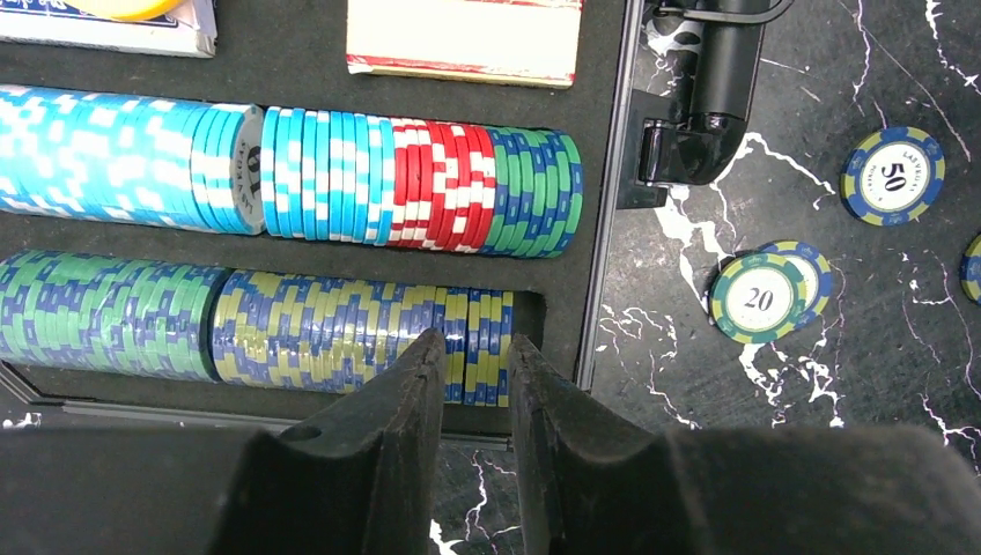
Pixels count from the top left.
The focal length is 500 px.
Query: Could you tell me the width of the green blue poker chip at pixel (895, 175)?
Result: 4.2 centimeters.
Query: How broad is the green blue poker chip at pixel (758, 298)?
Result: 4.0 centimeters.
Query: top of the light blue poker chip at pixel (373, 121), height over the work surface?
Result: 6.8 centimeters.
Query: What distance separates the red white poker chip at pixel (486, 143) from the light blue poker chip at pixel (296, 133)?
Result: 5.4 centimeters.
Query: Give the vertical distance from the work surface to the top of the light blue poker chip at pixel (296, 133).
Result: 6.9 centimeters.
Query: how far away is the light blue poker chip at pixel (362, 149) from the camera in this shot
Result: 14.0 centimeters.
